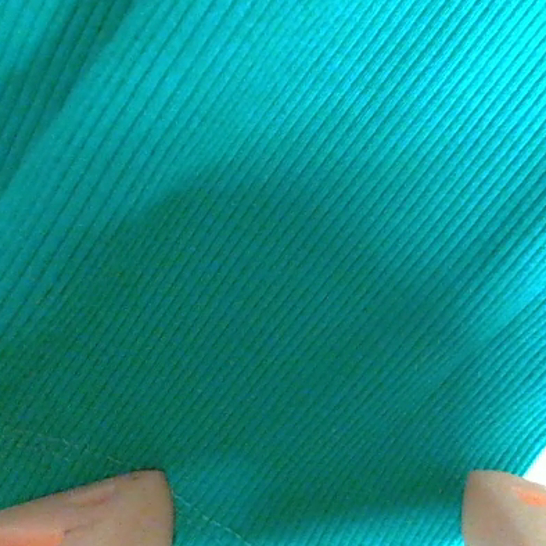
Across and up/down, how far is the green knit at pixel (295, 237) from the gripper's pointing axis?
0.003 m left; 0.045 m up
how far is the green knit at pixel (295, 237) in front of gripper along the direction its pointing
about 0.006 m
